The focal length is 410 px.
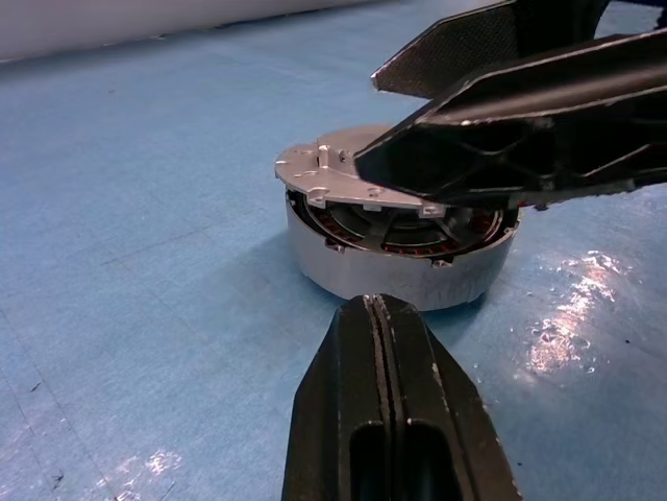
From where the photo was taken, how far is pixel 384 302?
0.089 meters

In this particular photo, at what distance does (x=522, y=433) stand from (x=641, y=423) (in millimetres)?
41

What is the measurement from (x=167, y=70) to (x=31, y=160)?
17.2 centimetres

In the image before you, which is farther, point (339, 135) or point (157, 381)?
point (339, 135)

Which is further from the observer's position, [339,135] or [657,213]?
[657,213]

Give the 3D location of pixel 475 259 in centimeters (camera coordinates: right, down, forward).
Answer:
(4.9, 0.2, 14.3)

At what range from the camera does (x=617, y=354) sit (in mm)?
150

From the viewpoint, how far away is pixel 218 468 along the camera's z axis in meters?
0.113

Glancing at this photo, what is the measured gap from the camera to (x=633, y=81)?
6.6 cm

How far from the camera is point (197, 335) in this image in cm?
14.7

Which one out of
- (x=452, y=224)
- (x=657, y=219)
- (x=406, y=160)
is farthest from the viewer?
(x=657, y=219)

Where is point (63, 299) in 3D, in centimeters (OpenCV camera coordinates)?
(-10.6, 1.7, 15.8)

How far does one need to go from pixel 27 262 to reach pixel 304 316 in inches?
4.81

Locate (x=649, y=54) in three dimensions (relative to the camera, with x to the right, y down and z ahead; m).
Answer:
(0.052, -0.033, 0.066)

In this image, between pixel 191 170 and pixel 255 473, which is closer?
pixel 255 473

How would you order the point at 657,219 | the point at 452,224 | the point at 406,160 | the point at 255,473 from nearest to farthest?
the point at 406,160 → the point at 255,473 → the point at 452,224 → the point at 657,219

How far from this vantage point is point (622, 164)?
2.81 inches

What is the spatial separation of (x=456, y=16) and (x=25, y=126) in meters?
0.274

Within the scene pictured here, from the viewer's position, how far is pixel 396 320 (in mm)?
81

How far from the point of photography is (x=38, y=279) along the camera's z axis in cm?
16.5

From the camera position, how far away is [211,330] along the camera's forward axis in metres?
0.149

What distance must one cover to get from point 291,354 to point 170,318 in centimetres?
4.8

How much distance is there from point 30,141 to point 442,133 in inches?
10.82
